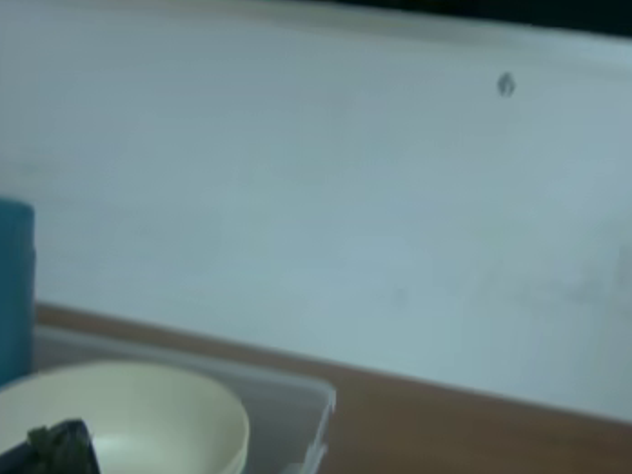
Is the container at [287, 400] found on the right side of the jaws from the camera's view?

no

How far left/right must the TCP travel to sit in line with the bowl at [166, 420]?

6.3 inches left, more or less.

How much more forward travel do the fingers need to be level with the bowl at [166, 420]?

Approximately 10.3 inches.

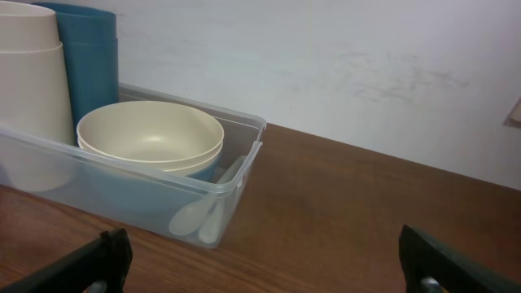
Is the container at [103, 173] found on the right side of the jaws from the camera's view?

no

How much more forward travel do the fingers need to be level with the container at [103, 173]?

Approximately 6.1 inches.

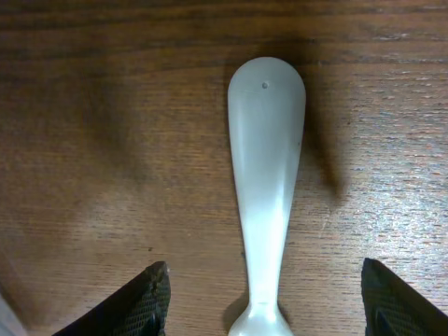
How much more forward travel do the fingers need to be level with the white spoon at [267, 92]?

Approximately 0.5 inches.

